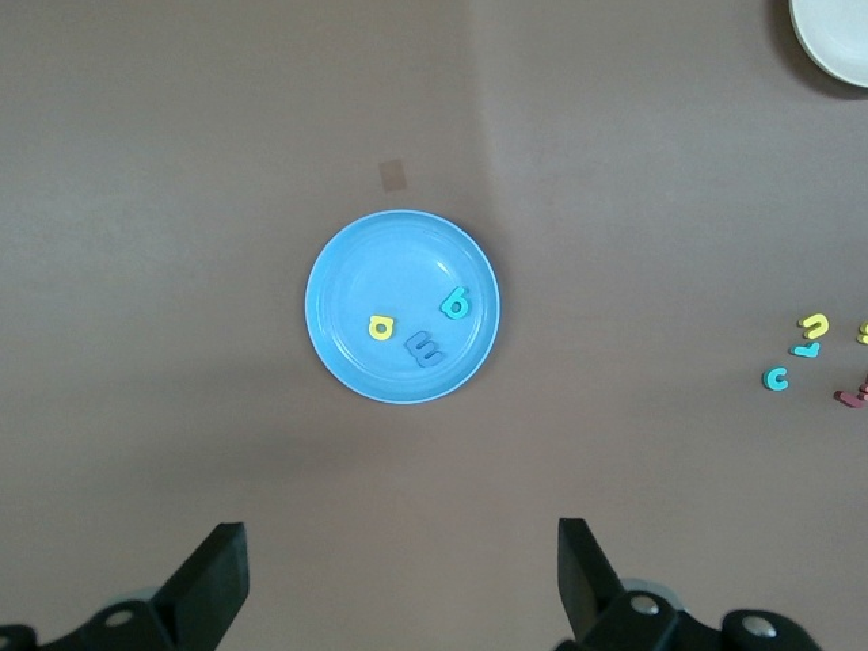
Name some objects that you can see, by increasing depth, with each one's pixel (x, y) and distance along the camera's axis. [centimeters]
- teal letter b: [456, 307], 55.0 cm
- blue plate: [403, 307], 55.2 cm
- yellow letter: [380, 327], 55.3 cm

